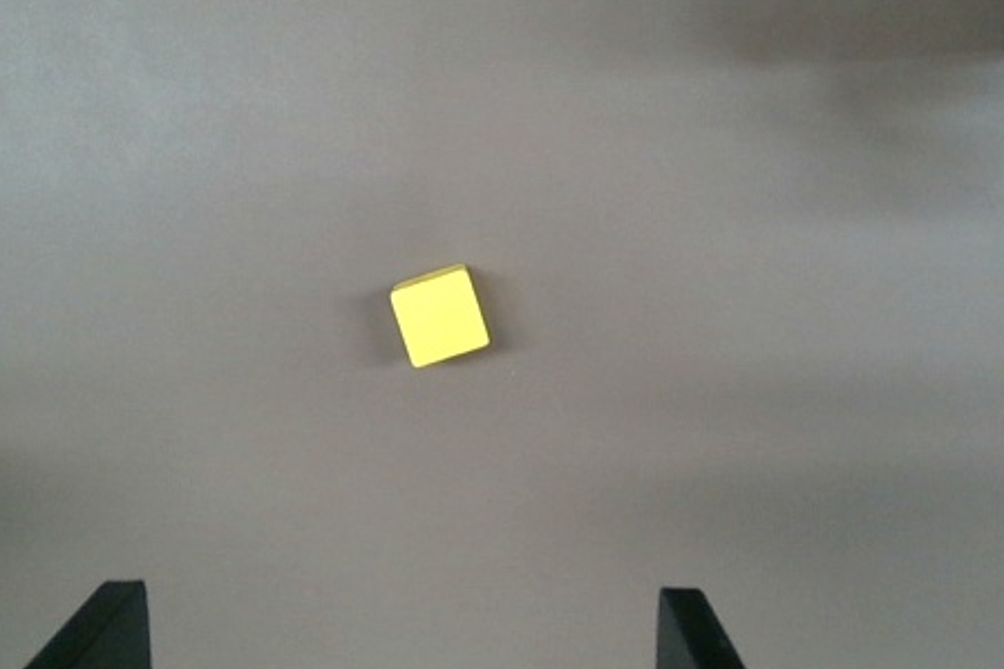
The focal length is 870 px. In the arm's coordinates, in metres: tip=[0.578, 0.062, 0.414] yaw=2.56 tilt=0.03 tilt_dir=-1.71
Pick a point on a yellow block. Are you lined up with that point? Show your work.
Yellow block: at (434, 307)
Where the gripper would land: (454, 341)
Offset right in the image: about -0.011 m
Offset up in the image: about 0.020 m
Image right, in the arm's axes = (cos(yaw), sin(yaw)) = (cos(2.56), sin(2.56)) = (-0.836, 0.549)
Image up, in the arm's axes = (-sin(yaw), cos(yaw)) = (-0.549, -0.836)
Move = offset right * image right + offset up * image up = -0.011 * (-0.836, 0.549) + 0.020 * (-0.549, -0.836) = (-0.002, -0.023) m
Goal = tip + move = (0.578, 0.062) + (-0.002, -0.023) = (0.576, 0.039) m
Length of the move = sqrt((-0.002)^2 + (-0.023)^2) = 0.023 m
Lined up (within 0.02 m)? 0.023 >= 0.02, so no
